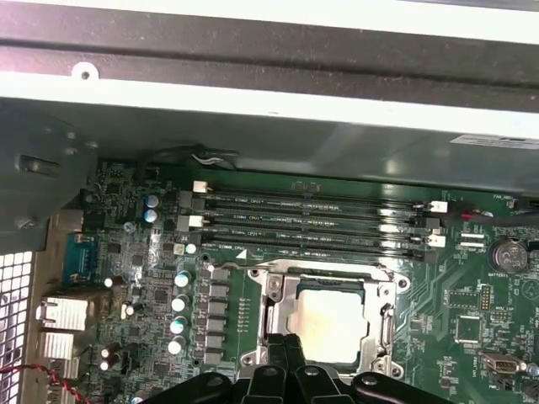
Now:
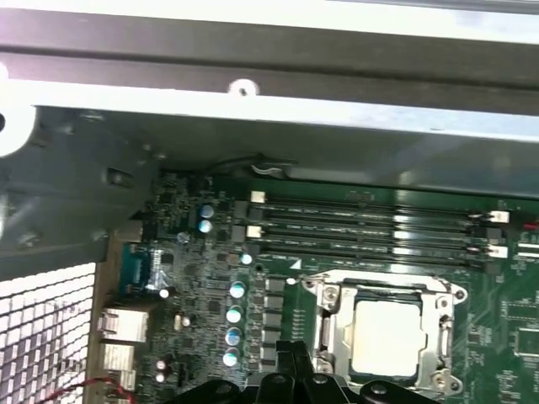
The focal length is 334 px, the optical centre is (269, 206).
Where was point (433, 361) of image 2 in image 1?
[374, 348]
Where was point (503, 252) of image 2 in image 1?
[441, 241]
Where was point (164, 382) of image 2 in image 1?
[110, 370]
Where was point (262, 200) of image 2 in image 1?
[204, 190]
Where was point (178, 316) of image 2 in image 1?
[124, 305]
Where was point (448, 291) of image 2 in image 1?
[391, 280]
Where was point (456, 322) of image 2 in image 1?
[398, 310]
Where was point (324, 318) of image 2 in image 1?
[268, 307]
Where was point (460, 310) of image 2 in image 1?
[402, 298]
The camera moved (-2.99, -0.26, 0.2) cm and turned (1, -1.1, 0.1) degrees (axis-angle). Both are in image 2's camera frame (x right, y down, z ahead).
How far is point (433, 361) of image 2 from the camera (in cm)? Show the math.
Same point in image 1: (374, 348)
Lens distortion: small
Corrected for the turn = (374, 348) rotated by (-1, 1.1, -0.1) degrees = (382, 356)
Shift in x = 382 − 433 = -51 px
Pixels from centre = 382 − 269 = 113 px
Depth = (focal length × move right − pixels from centre × move ahead) / shift = (334 × (-2.99) − 113 × 0.2) / (-51) = (-998.66 − 22.6) / (-51) = -1021.26 / (-51) = 20.0 cm
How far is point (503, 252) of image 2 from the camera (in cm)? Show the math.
Same point in image 1: (441, 241)
Lens distortion: small
Corrected for the turn = (441, 241) rotated by (-1, 1.1, -0.1) degrees = (450, 247)
Shift in x = 450 − 503 = -53 px
Pixels from centre = 450 − 269 = 181 px
Depth = (focal length × move right − pixels from centre × move ahead) / shift = (334 × (-2.99) − 181 × 0.2) / (-53) = (-998.66 − 36.2) / (-53) = -1034.86 / (-53) = 19.5 cm
